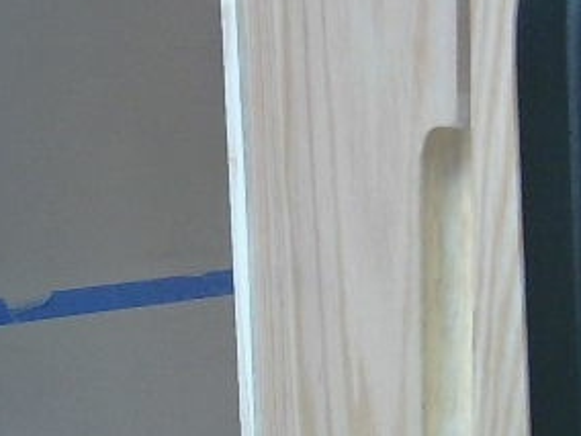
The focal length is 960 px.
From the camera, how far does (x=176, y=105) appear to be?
0.352 metres

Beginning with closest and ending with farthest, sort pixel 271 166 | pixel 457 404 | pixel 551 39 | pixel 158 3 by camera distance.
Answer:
pixel 551 39 < pixel 457 404 < pixel 271 166 < pixel 158 3

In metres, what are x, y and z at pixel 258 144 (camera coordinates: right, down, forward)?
(-0.011, -0.025, 0.332)

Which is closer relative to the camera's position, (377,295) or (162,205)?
(377,295)

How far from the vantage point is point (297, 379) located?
0.315 meters

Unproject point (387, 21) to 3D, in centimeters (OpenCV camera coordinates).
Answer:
(2.4, -4.8, 23.8)

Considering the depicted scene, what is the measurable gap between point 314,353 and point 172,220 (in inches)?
3.44

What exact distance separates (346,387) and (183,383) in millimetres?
105

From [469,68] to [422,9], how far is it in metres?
0.023

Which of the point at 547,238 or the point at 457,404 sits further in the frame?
the point at 457,404

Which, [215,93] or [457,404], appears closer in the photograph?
[457,404]

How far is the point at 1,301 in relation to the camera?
0.337 metres

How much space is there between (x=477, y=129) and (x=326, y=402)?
0.118m

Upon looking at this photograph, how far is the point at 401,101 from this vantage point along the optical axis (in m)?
0.234

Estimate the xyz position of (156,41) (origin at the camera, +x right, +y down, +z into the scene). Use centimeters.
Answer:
(-4.8, -6.4, 34.6)

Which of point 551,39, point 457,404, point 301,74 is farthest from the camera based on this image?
point 301,74

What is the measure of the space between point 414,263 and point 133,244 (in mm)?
147

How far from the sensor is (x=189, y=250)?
360 millimetres

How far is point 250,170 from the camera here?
1.126ft

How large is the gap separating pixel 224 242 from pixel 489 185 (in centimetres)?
17.4

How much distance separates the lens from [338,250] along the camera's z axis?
275mm

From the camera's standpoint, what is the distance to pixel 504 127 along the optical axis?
199mm

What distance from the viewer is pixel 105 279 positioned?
1.147ft
